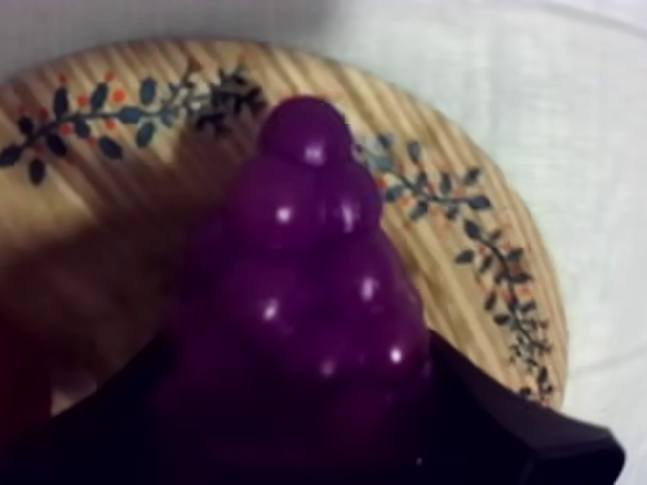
**Question:** Let me know the depth of the round wooden board at (x=43, y=219).
**Answer:** 13.3 cm

**Question:** depth of the spot at pixel (x=300, y=136)
**Answer:** 10.1 cm

**Question:** Roughly how much farther back than the spot at pixel (x=243, y=25) is the spot at pixel (x=495, y=369)?
**Answer:** 5.5 cm

**Question:** camera to the spot at pixel (x=552, y=296) distance pls
**Answer:** 19.2 cm

**Question:** Check: the spot at pixel (x=536, y=250) nearer than 8 cm to camera? True or false?
**Answer:** false

**Question:** What's the range from the camera to the spot at pixel (x=70, y=397)?
**Answer:** 15.4 cm

